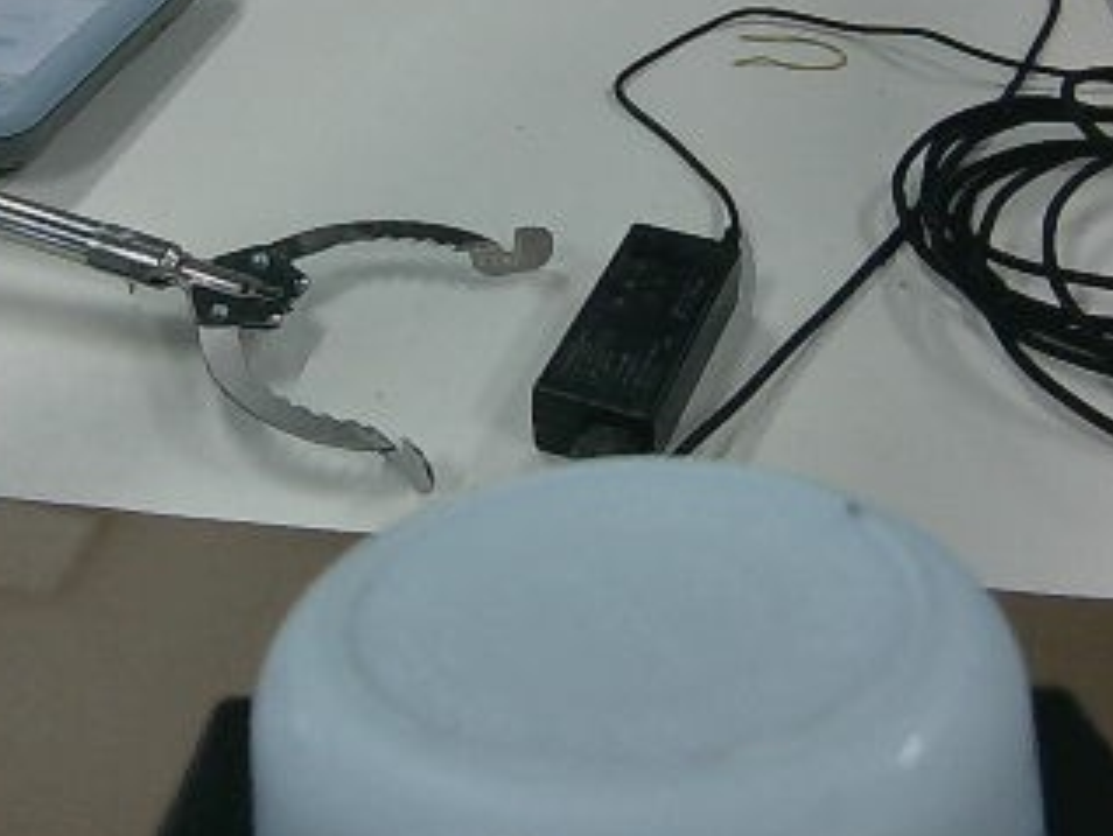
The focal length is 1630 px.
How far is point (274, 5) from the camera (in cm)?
85.5
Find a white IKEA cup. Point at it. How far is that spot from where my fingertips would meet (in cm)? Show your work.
Where the fingertips would meet: at (637, 767), depth: about 16.0 cm
White IKEA cup: at (631, 739), depth: about 11.2 cm
Ahead = object depth - fingertip depth = 11.2 - 16.0 = -4.8 cm
Right of the fingertips: about -0.4 cm
Down from the fingertips: about -1.9 cm
Distance = sqrt(ahead^2 + right^2 + down^2) = sqrt((-4.8)^2 + (-0.4)^2 + (-1.9)^2) = 5.2 cm
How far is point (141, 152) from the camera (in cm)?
74.2
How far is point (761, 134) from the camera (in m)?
0.74
